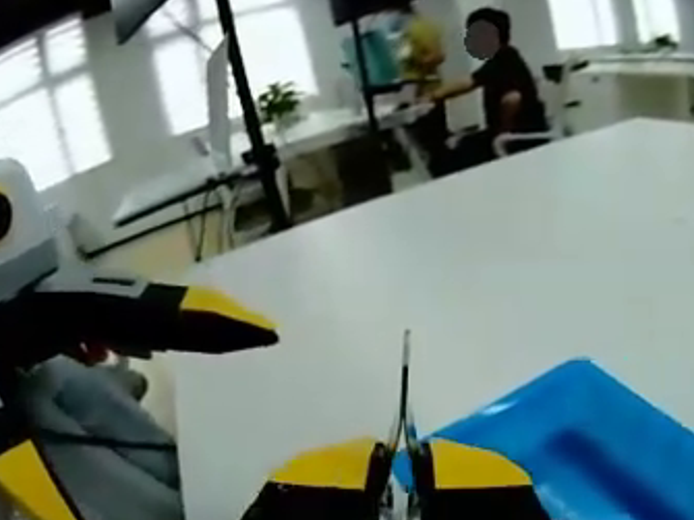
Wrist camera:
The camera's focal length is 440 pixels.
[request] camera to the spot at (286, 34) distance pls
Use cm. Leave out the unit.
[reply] 389.8
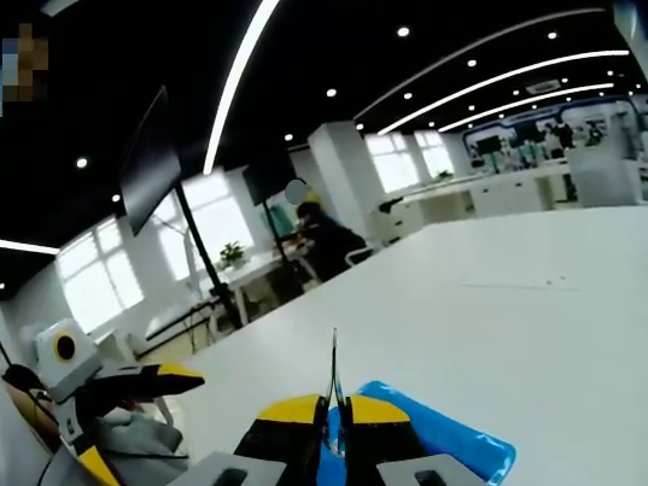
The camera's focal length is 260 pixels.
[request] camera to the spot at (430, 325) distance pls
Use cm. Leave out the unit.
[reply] 37.5
